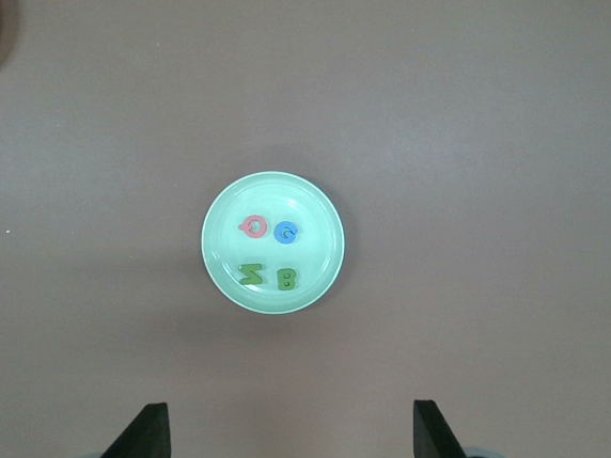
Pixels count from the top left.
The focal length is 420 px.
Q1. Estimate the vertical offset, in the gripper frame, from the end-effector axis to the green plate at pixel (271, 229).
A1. 5.1 cm up

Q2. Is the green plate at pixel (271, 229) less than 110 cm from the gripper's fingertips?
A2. Yes

